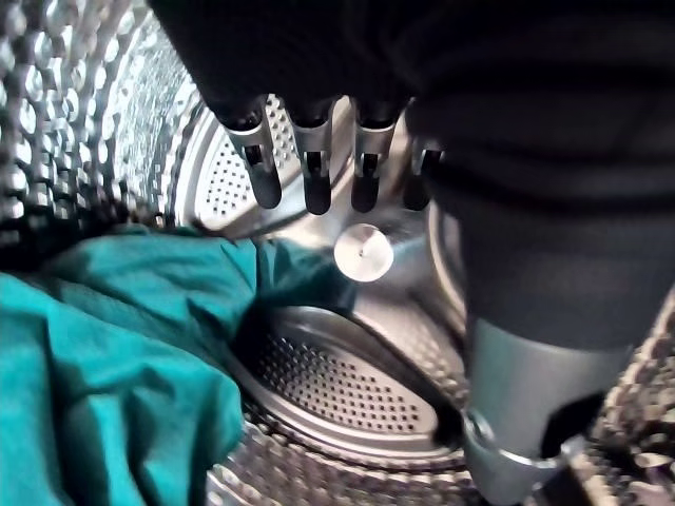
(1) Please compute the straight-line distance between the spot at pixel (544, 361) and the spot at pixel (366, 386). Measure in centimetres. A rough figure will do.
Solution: about 40 cm
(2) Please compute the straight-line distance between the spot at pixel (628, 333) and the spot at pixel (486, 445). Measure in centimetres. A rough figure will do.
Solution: about 5 cm
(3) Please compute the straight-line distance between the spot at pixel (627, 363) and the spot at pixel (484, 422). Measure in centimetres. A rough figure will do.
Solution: about 4 cm
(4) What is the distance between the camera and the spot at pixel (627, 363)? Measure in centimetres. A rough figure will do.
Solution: about 7 cm
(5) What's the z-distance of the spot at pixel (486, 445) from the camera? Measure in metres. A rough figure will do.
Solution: about 0.09 m
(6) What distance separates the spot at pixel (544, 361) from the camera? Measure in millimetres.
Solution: about 72 mm
